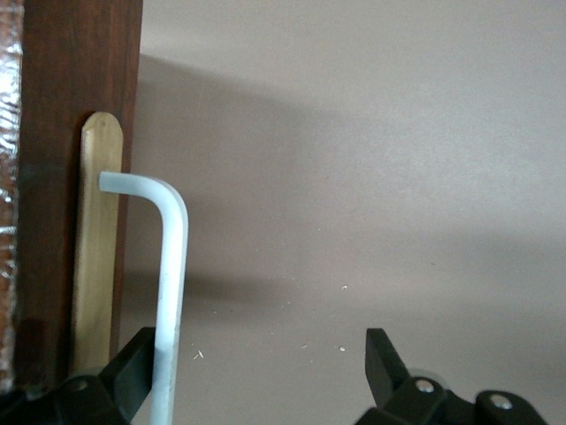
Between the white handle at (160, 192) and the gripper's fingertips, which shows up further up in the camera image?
The white handle at (160, 192) is further up in the camera image.

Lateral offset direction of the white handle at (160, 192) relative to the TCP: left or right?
I'd say left.

